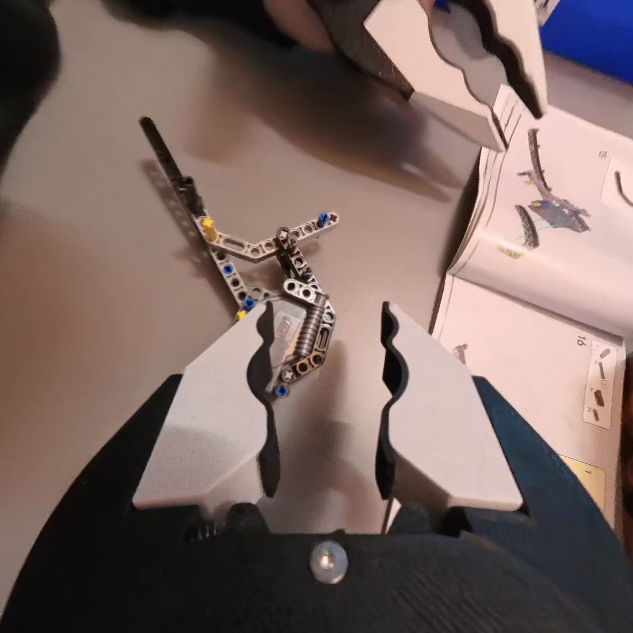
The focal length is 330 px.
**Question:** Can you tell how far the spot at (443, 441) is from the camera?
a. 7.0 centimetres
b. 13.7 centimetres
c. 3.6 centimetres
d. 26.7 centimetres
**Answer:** a. 7.0 centimetres

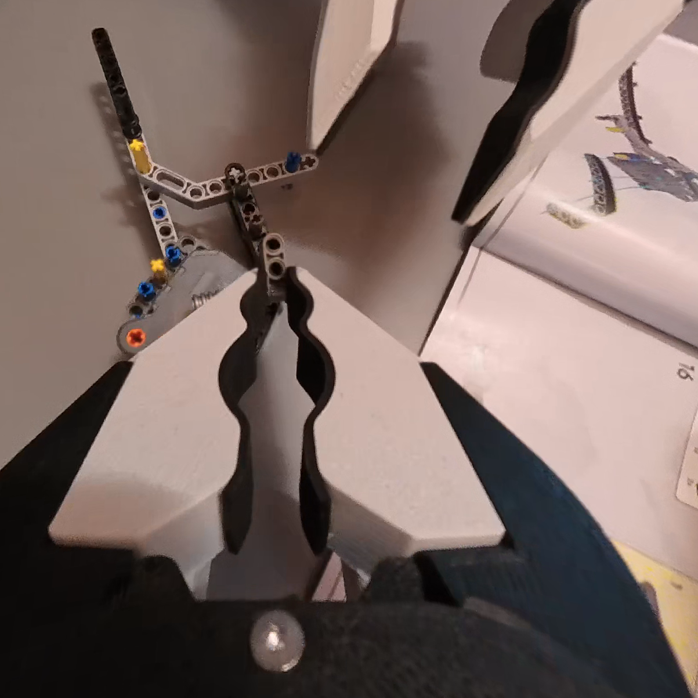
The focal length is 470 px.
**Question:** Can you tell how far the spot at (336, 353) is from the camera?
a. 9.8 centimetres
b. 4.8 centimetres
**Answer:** a. 9.8 centimetres

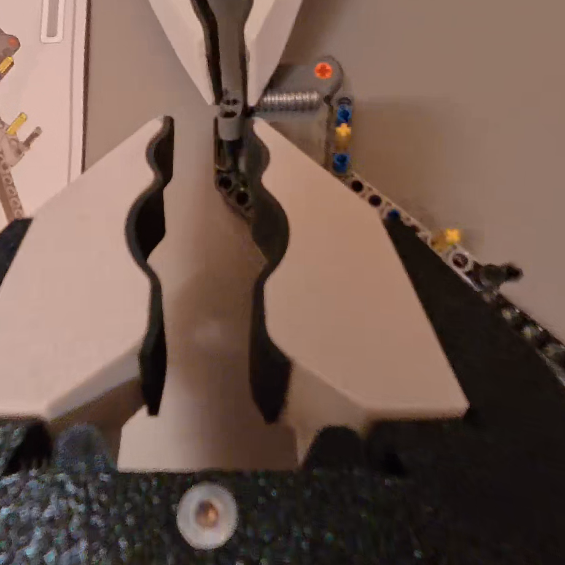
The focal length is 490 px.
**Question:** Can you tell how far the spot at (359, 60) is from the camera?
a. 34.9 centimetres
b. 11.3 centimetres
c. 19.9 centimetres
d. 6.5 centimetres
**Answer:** c. 19.9 centimetres

